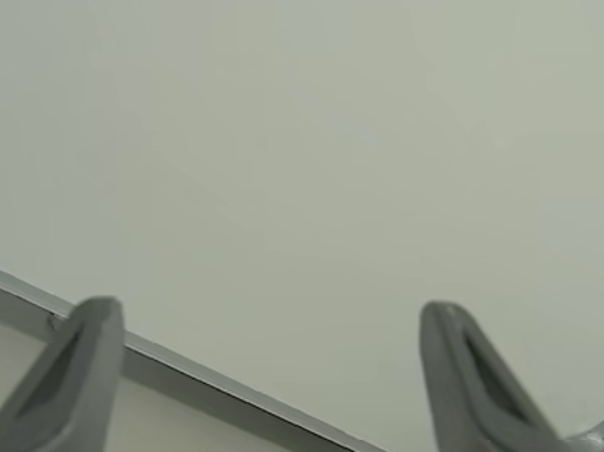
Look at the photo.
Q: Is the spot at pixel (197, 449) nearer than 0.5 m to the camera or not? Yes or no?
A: no
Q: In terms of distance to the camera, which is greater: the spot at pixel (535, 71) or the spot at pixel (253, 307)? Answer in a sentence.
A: Checking the spot at pixel (535, 71) against the spot at pixel (253, 307), the farther from the camera turns out to be the spot at pixel (253, 307).
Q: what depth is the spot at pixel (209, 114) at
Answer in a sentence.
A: The camera sees the spot at pixel (209, 114) at a depth of 0.61 m.
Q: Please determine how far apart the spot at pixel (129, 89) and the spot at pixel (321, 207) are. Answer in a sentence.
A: The 3D distance between the spot at pixel (129, 89) and the spot at pixel (321, 207) comes to 0.20 m.
